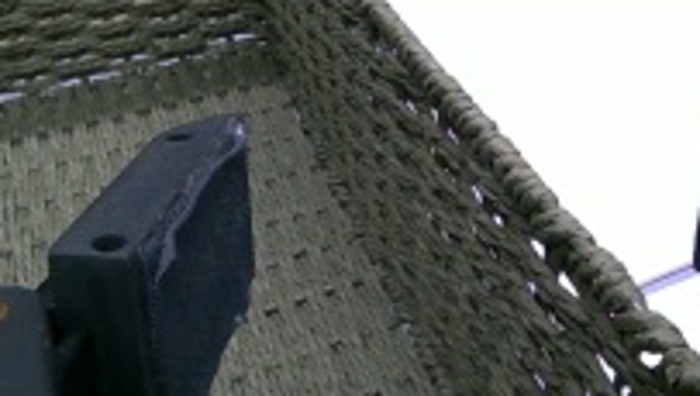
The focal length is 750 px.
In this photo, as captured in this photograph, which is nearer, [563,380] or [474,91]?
[563,380]

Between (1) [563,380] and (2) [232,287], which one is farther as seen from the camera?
(1) [563,380]

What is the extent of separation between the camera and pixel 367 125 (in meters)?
0.260

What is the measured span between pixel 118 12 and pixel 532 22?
0.235 m

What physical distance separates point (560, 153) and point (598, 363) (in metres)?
0.219

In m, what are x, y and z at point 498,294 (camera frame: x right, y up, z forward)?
(0.037, -0.024, 0.184)

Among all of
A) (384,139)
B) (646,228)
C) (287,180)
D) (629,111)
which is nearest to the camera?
(384,139)

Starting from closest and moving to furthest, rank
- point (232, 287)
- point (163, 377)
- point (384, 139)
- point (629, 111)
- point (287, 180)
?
1. point (163, 377)
2. point (232, 287)
3. point (384, 139)
4. point (287, 180)
5. point (629, 111)

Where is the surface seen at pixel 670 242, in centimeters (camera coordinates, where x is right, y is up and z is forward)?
(13.5, -1.9, 30.2)

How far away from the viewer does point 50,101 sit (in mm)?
397

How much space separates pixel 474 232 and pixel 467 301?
2.7 cm

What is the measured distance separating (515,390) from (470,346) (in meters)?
0.026

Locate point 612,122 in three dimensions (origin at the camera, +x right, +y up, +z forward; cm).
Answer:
(13.3, 3.8, 36.7)

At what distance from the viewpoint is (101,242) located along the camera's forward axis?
7.7 cm

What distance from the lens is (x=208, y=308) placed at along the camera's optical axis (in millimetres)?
91

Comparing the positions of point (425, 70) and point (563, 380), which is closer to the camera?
point (563, 380)

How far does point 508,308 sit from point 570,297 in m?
0.031

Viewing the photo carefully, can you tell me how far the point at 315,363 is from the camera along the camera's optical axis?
26.4 cm

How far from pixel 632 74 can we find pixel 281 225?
0.215m

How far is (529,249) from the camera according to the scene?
16.1 centimetres

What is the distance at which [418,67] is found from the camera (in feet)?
0.649

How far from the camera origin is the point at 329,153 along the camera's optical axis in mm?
325

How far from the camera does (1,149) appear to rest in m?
0.370
